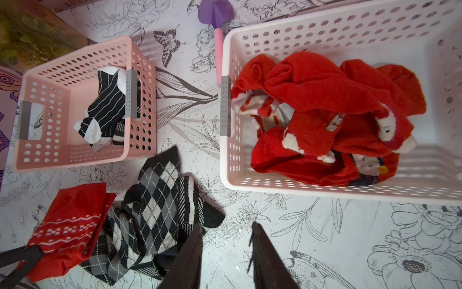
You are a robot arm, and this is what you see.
fingertip-to-white basket at pixel <325, 190> lateral offset: right by 10.8 centimeters
remaining stroke from fingertips to the white basket at pixel <325, 190>: 7.6 centimeters
